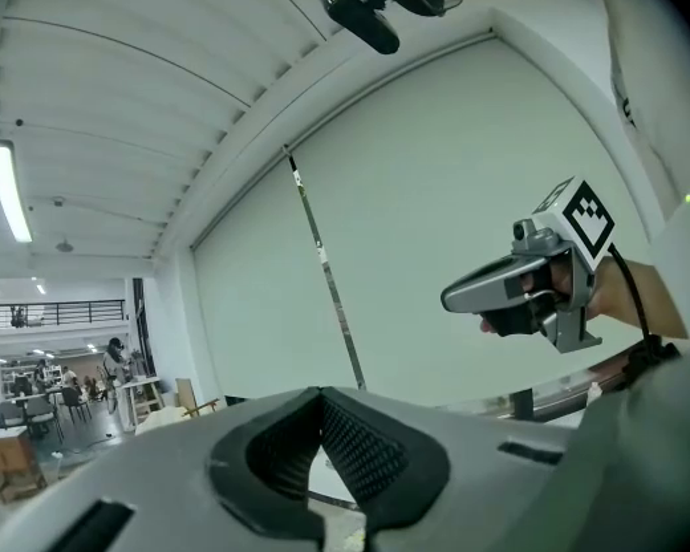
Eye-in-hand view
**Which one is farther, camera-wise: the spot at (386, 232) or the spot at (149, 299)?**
spot at (149, 299)

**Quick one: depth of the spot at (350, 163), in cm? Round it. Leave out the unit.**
116

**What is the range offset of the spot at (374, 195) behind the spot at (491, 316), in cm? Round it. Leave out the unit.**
90

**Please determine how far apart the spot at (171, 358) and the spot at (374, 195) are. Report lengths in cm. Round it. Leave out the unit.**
314

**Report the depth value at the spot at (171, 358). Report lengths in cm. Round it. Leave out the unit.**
202

